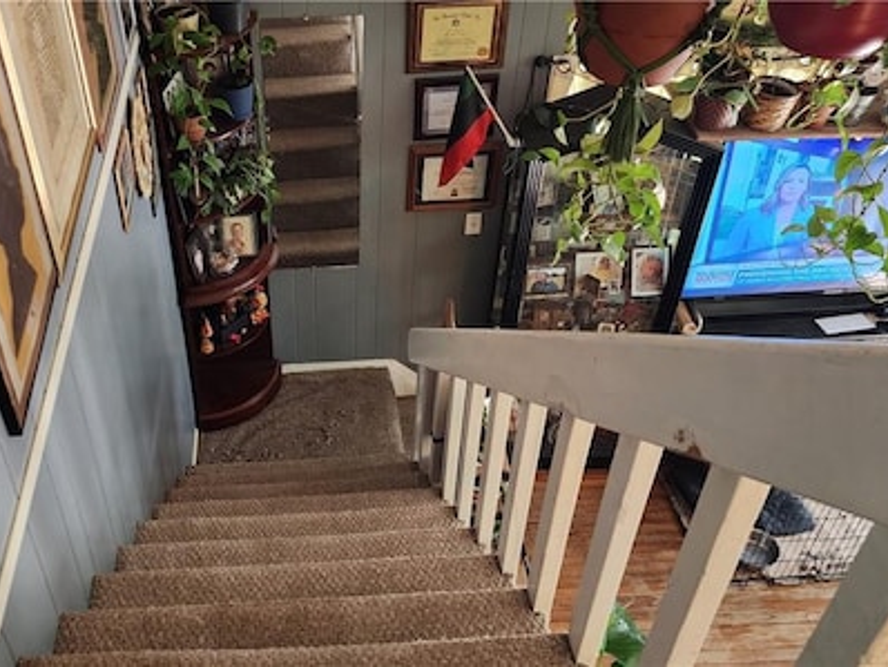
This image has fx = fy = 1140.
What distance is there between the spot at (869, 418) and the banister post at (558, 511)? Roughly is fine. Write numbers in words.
four feet
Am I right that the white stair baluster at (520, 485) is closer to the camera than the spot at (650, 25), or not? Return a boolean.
false
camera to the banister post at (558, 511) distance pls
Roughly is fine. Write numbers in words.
ten feet
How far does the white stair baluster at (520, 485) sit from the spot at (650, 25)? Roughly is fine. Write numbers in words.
five feet
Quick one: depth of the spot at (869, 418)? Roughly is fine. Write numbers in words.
six feet
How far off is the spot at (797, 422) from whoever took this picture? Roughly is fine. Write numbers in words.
six feet
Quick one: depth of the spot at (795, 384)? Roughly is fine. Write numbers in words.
six feet
